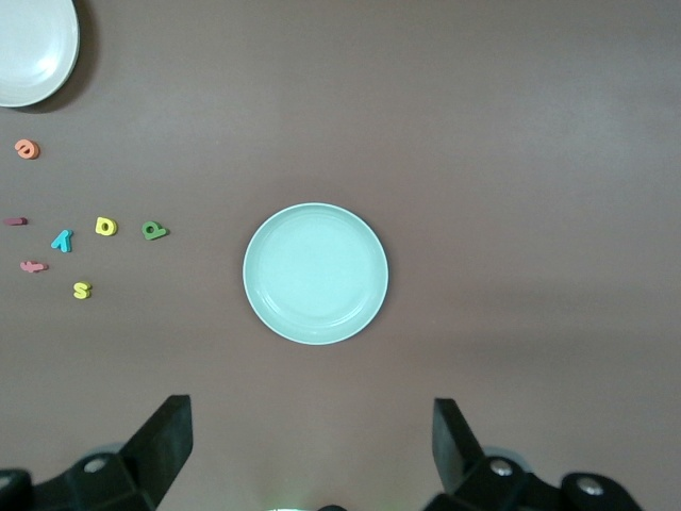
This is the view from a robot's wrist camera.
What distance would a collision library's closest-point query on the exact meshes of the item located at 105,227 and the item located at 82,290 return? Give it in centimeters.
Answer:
7.7
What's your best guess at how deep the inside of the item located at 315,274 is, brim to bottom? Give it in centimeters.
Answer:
1.8
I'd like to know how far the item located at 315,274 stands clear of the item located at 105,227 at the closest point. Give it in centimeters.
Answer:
19.3
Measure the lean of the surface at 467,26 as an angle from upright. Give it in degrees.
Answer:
90
